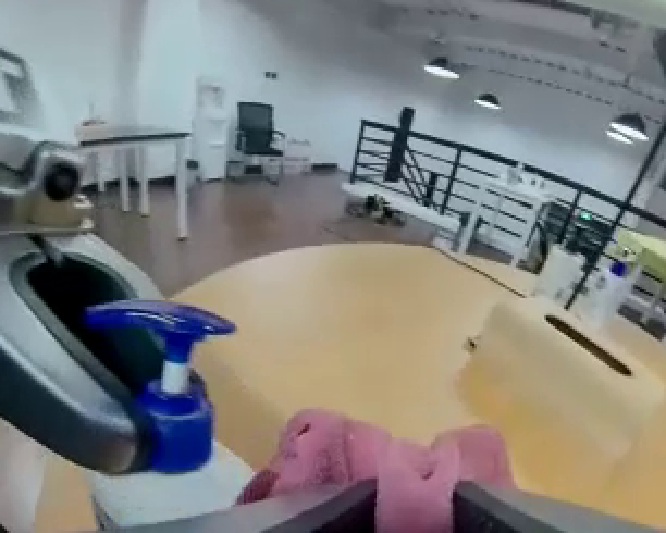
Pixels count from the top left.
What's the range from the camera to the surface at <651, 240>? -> Roughly 1.69 meters.
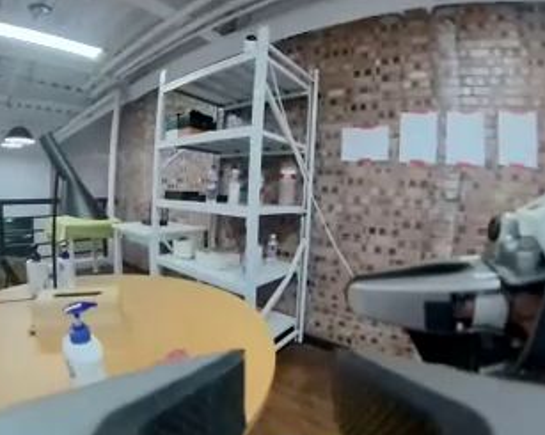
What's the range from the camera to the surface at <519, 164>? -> Roughly 1.02 meters.
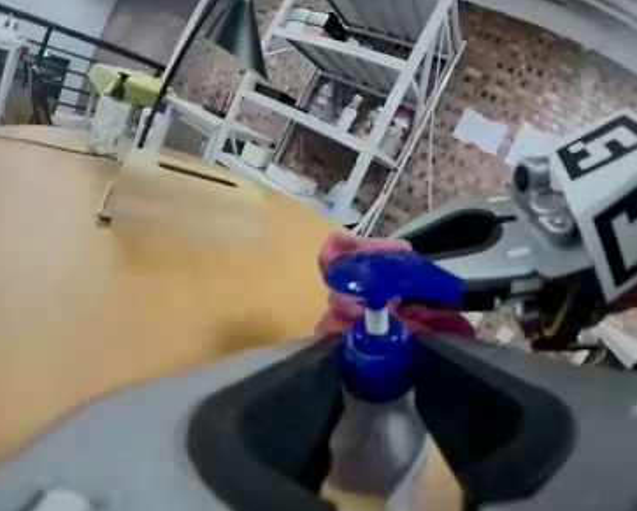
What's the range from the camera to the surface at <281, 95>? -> Roughly 1.28 meters.
